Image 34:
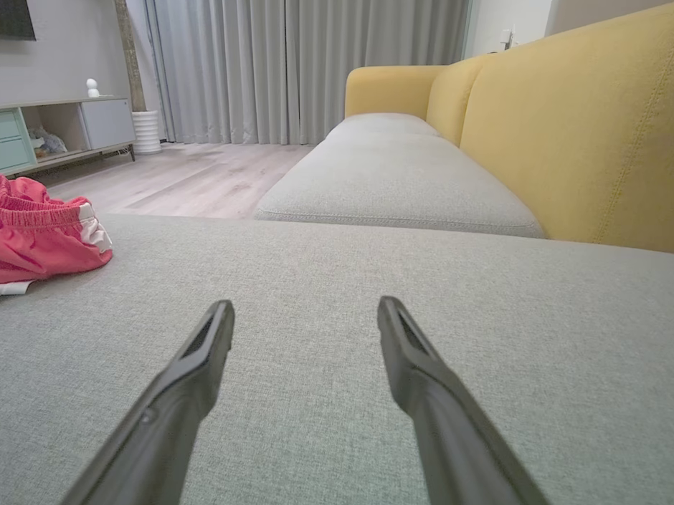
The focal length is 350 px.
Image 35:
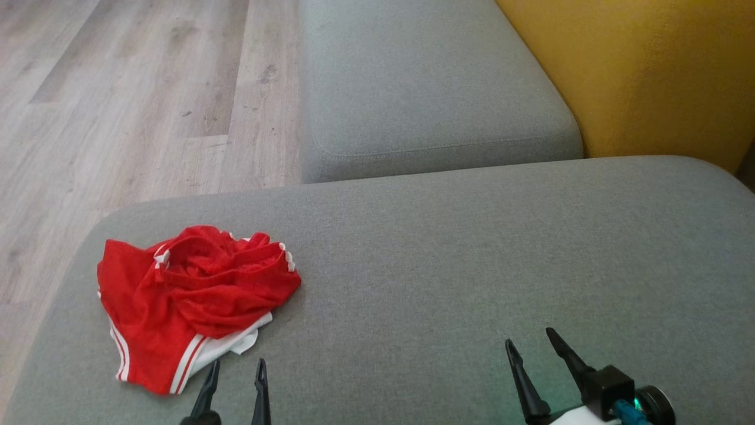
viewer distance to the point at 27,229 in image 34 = 0.292m
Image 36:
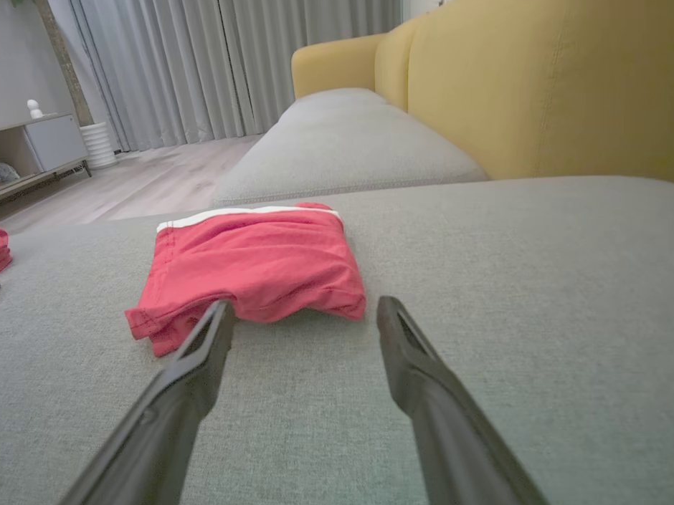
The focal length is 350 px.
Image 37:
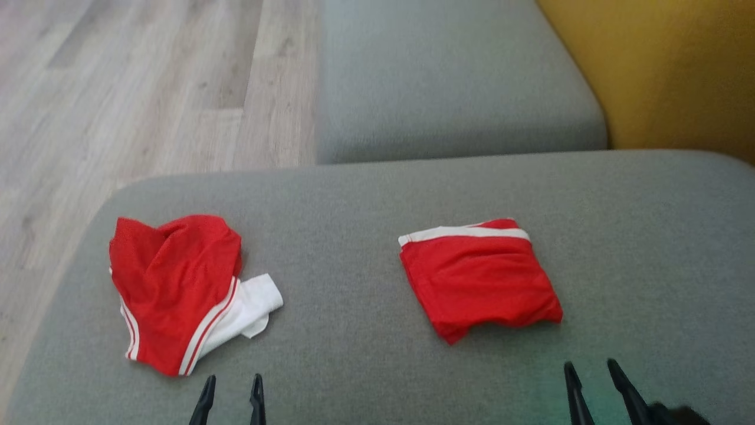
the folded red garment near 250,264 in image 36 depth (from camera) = 0.234m
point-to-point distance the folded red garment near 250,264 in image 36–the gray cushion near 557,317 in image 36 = 0.200m
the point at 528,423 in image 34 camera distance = 0.200m
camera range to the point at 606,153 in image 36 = 0.596m
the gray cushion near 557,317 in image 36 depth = 0.234m
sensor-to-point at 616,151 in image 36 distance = 0.594m
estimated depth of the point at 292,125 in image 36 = 1.204m
